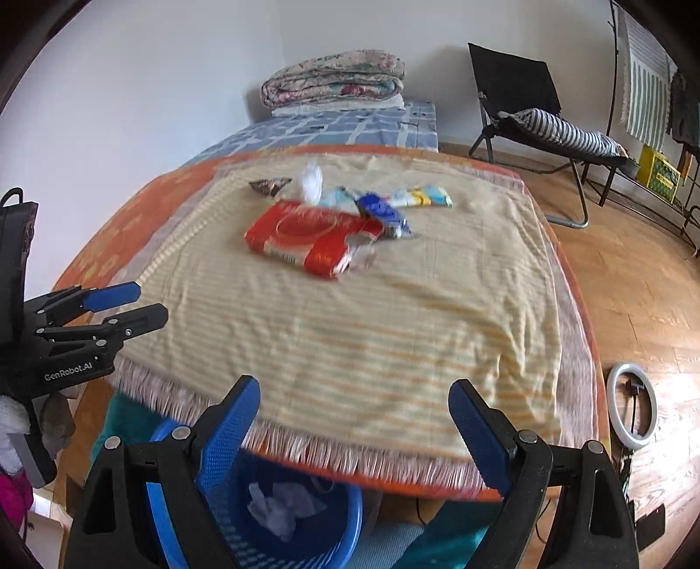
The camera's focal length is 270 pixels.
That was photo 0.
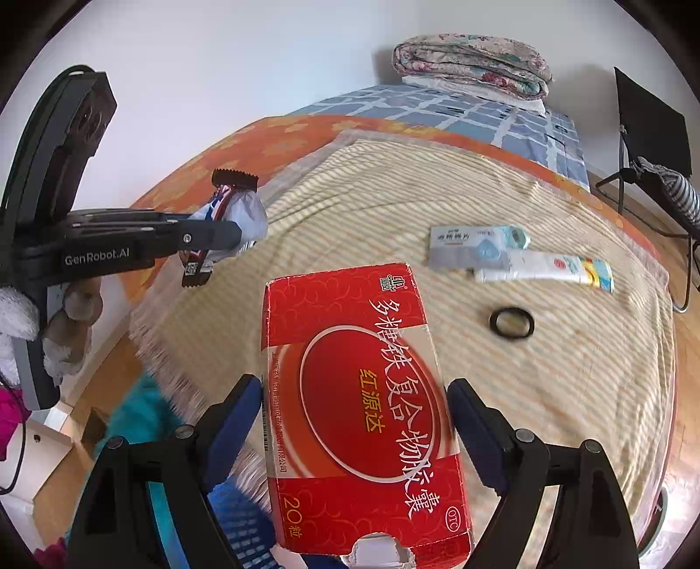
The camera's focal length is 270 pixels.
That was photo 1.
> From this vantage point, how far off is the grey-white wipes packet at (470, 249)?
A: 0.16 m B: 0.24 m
B
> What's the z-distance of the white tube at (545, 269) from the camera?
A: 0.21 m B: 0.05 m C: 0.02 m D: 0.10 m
A
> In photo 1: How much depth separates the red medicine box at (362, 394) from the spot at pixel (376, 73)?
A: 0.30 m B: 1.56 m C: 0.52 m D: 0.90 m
D
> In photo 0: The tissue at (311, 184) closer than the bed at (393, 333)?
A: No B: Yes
A
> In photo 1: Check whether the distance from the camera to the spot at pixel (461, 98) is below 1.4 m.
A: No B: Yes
B
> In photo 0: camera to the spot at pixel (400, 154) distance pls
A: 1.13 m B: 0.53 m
B
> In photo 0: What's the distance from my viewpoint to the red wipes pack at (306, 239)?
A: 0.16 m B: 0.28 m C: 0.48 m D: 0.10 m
B
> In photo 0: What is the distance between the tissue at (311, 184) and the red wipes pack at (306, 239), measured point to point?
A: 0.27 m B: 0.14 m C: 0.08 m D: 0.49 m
C
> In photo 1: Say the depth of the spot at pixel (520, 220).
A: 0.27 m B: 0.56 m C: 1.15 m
A
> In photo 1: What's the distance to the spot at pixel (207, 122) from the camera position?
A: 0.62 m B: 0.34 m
A
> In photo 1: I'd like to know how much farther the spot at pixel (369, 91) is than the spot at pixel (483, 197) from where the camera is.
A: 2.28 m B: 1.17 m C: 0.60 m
C
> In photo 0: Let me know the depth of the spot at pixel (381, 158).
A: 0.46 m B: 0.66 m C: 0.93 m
A
